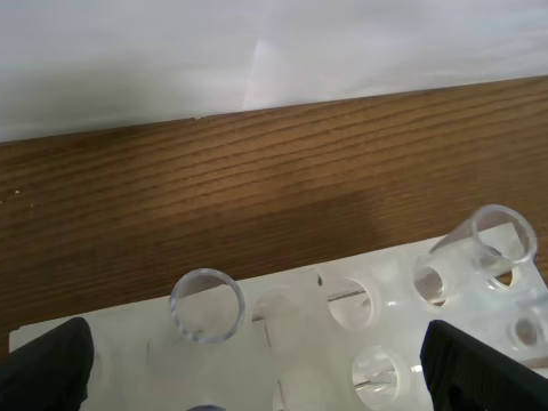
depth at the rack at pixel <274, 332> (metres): 0.113
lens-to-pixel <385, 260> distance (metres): 0.131
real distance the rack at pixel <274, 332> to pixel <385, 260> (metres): 0.047
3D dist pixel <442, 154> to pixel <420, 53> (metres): 0.075
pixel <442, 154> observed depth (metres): 0.284
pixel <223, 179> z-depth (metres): 0.236
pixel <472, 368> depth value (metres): 0.075
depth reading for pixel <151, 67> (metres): 0.207
